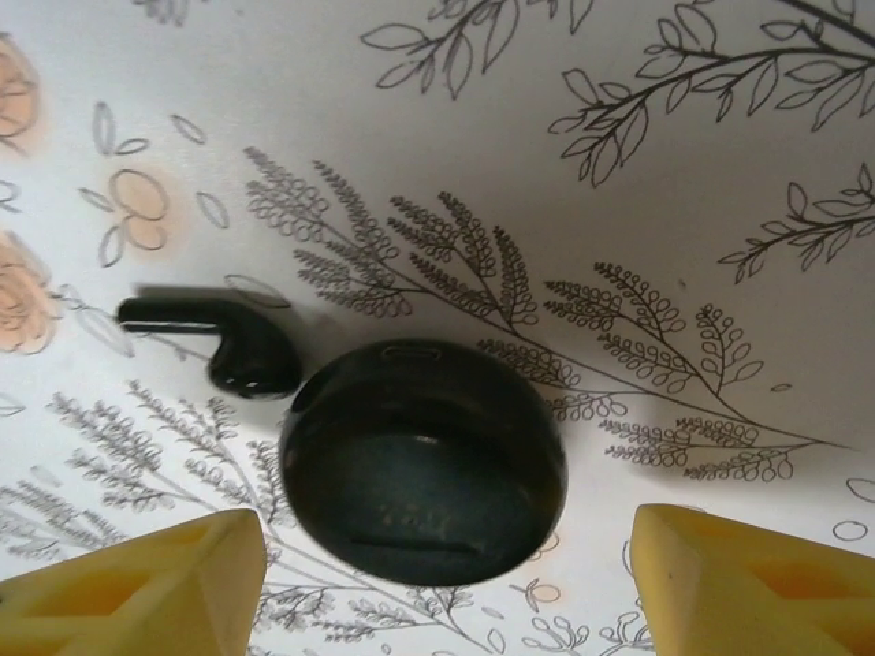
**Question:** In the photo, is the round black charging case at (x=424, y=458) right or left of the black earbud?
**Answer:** right

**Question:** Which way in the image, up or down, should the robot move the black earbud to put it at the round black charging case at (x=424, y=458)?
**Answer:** down

